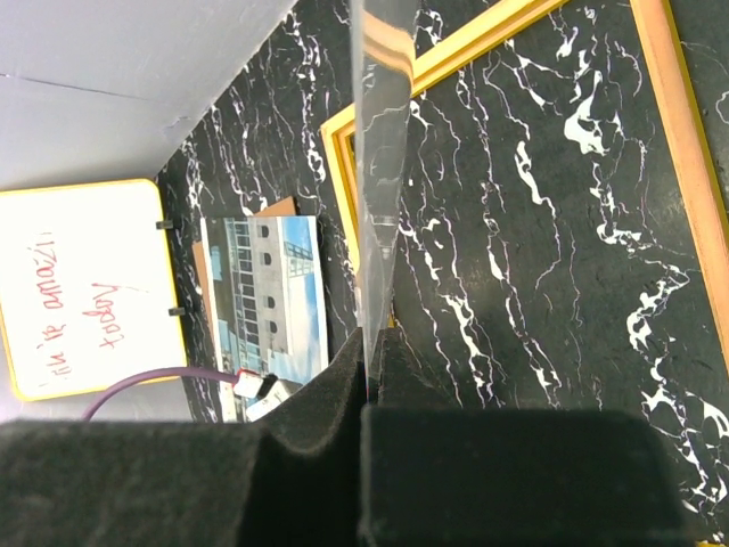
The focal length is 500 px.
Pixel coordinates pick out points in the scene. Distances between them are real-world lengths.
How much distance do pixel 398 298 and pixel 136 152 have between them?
0.562 metres

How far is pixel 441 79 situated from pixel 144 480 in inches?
17.83

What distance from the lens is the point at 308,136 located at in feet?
1.931

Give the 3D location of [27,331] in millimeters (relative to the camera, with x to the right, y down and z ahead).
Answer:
(-556, 96, 851)

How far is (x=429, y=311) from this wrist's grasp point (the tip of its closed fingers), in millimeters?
340

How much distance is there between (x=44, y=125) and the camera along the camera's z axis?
70.4 cm

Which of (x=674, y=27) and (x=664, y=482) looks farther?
(x=674, y=27)

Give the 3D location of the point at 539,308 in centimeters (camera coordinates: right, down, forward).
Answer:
(14.3, 2.8, 39.5)

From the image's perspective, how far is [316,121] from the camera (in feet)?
1.880

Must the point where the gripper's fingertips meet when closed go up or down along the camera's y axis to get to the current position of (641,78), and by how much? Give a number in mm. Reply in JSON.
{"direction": "up", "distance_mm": 150}

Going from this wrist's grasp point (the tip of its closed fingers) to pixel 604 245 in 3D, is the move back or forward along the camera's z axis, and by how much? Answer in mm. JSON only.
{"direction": "forward", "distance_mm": 201}

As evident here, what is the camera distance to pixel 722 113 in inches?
11.25

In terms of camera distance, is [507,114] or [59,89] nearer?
[507,114]

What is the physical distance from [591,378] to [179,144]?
0.736m

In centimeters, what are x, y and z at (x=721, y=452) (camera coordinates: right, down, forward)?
(23.8, 12.0, 30.9)

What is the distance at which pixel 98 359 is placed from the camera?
34.23 inches

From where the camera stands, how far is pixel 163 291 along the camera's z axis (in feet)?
2.882

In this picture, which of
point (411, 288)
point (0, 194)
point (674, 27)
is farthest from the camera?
point (0, 194)

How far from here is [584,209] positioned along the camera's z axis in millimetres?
357

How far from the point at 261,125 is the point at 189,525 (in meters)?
0.672

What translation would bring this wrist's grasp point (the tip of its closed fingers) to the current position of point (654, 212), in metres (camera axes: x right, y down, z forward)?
(0.195, -0.061, 0.173)

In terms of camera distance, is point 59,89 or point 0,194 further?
point 0,194

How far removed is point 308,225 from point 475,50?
28.4 centimetres

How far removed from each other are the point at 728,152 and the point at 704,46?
6.7 cm

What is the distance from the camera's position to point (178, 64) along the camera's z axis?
0.645m

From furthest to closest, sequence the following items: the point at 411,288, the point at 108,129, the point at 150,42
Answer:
the point at 108,129
the point at 150,42
the point at 411,288

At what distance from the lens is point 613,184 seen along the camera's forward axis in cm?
33.9
